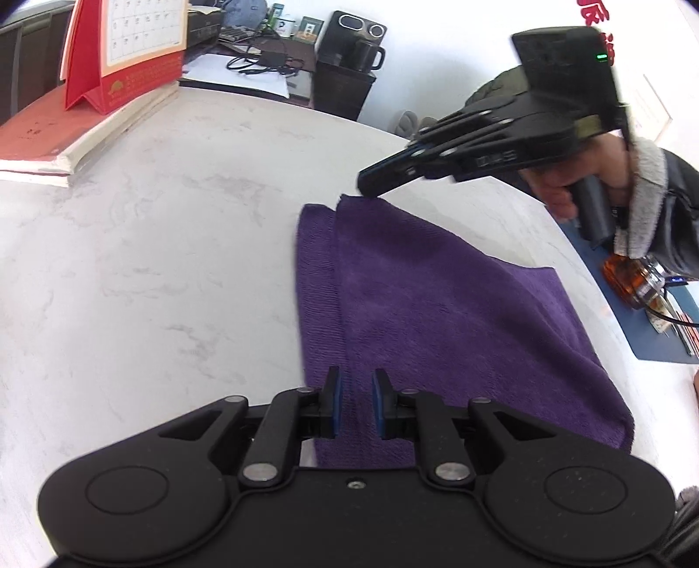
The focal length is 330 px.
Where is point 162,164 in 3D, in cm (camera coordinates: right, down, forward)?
(-18.7, -12.9, 25.4)

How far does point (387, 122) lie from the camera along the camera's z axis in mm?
1814

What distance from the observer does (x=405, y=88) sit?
5.428 feet

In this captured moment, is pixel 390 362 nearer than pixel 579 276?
Yes

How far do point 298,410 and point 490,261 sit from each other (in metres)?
0.239

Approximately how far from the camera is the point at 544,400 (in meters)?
0.226

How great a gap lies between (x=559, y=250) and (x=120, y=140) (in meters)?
0.660

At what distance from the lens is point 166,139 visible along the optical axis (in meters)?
0.282

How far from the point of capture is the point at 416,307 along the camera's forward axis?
0.241 metres

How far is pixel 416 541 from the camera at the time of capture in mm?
40

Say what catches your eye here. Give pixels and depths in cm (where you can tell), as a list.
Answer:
- purple towel (437, 315): 24.3 cm
- blue mat (641, 336)
- white marble table (153, 262): 18.8 cm

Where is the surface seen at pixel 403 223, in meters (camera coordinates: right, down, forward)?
(0.040, -0.065, 0.275)

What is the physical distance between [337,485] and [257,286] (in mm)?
172

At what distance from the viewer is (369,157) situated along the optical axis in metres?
0.408

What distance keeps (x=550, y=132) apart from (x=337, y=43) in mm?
1762

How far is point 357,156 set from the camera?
396mm

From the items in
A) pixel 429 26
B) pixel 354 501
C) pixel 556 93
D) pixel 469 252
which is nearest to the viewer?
pixel 354 501

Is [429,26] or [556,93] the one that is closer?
[556,93]
